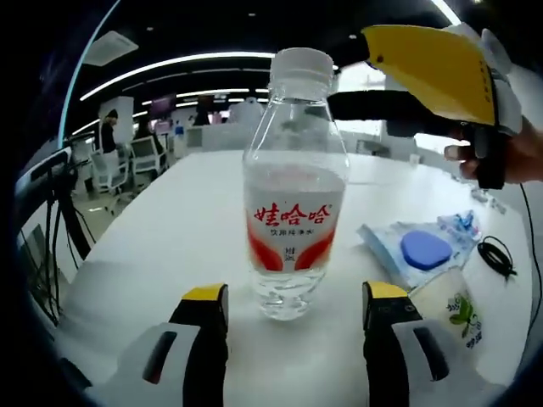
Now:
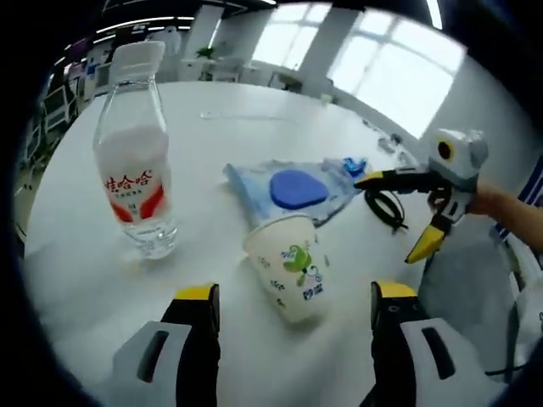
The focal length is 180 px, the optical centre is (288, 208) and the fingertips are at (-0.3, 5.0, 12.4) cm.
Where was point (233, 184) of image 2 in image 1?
[370, 245]
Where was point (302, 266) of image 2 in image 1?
[466, 317]
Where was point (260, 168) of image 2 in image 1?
[391, 229]
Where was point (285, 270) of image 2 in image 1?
[452, 323]
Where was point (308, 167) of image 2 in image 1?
[428, 227]
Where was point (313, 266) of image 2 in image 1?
[474, 315]
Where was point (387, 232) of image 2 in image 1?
[501, 282]
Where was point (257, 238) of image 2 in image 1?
[418, 298]
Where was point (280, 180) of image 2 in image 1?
[410, 241]
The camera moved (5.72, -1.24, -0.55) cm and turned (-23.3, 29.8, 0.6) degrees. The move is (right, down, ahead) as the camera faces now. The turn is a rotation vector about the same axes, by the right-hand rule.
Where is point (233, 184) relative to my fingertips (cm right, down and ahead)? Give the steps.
In image 1: (370, 245)
Lens distortion: too large to triangulate
Depth by eye ≈ 22.3 cm
Right of the camera ≈ -7.1 cm
Down from the camera ≈ -3.1 cm
Offset = (right, down, depth) - fingertips = (-7.1, -3.1, 22.3) - (-0.3, 5.0, 12.4) = (-6.8, -8.1, 9.9) cm
Would closing now pinch that exact spot? no
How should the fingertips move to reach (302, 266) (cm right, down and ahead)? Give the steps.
In image 1: (466, 317)
Lens distortion: too large to triangulate
Depth by eye ≈ 13.0 cm
Right of the camera ≈ 1.0 cm
Down from the camera ≈ 4.4 cm
Offset = (right, down, depth) - fingertips = (1.0, 4.4, 13.0) - (-0.3, 5.0, 12.4) = (1.3, -0.6, 0.6) cm
Would closing now pinch that exact spot? maybe
